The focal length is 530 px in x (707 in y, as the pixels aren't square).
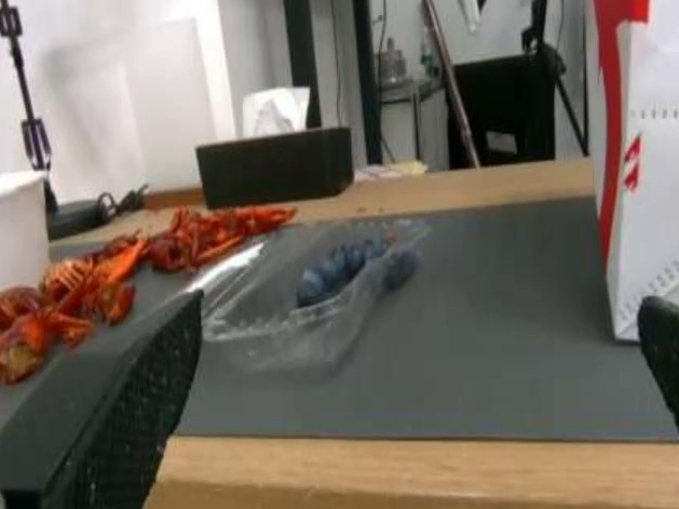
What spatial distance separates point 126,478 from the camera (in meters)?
0.088

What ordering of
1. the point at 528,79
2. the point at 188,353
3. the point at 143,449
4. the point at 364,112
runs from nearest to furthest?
the point at 143,449
the point at 188,353
the point at 364,112
the point at 528,79

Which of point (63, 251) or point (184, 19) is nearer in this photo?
point (63, 251)

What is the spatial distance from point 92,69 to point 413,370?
0.907 m

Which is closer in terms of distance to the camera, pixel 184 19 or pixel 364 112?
pixel 184 19

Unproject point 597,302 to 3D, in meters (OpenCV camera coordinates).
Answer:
(0.176, 0.024, 0.342)

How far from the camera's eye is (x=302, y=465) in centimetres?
24.7

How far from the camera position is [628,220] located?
0.270 meters

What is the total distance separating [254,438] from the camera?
275mm

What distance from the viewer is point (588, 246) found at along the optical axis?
43.9cm

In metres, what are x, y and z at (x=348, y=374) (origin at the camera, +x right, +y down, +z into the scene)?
(0.006, 0.054, 0.313)

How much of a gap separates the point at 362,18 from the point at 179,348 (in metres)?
1.390

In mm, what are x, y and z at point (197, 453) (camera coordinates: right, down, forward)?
(-73, 77, 272)

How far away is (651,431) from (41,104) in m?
1.120

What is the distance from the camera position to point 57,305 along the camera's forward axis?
466 millimetres

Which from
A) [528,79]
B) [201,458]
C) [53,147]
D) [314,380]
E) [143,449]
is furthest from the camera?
[528,79]

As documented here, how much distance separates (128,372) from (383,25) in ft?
8.769

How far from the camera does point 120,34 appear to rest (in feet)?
3.183

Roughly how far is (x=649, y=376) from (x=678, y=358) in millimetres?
183

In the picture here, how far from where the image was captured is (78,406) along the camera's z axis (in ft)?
0.269

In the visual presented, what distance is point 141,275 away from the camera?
1.889ft

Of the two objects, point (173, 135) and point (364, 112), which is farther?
point (364, 112)

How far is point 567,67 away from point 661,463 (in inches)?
92.33
